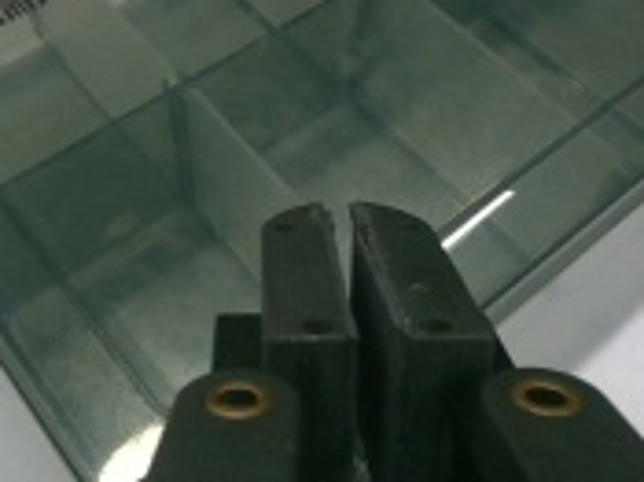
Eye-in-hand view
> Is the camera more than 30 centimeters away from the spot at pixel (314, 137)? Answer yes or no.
no
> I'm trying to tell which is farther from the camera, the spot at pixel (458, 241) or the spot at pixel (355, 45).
spot at pixel (355, 45)
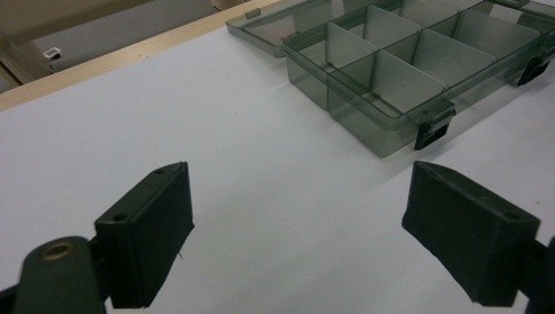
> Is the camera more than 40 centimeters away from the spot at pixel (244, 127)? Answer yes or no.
no
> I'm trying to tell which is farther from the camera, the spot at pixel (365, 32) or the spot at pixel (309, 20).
spot at pixel (309, 20)
